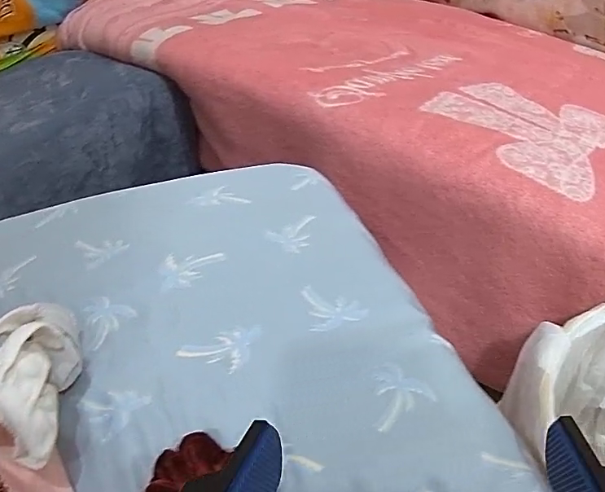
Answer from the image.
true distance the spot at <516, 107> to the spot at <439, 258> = 24 cm
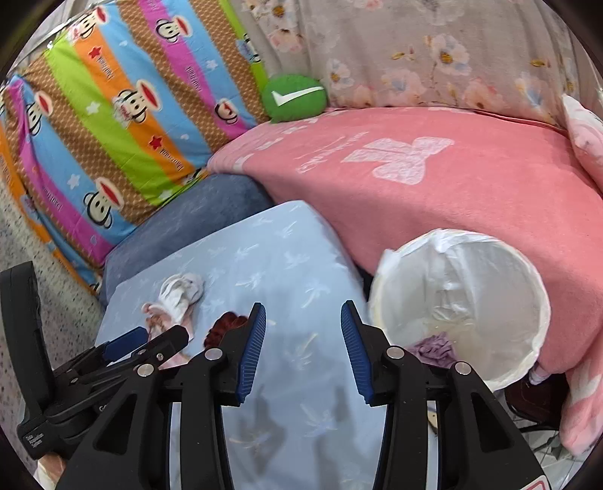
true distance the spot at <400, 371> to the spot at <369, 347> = 2 cm
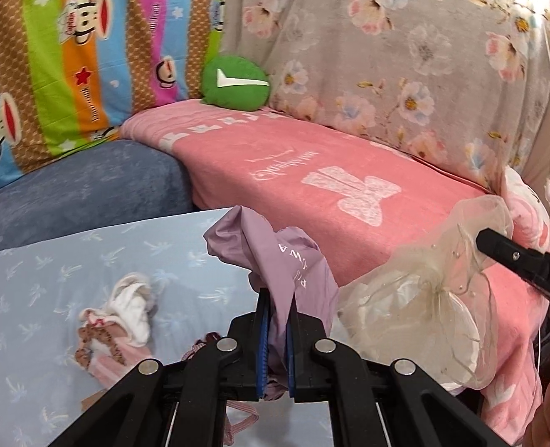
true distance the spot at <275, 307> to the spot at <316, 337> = 2 cm
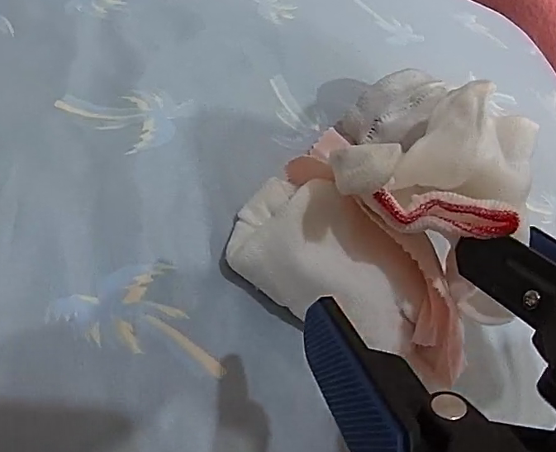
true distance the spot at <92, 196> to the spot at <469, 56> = 29 cm
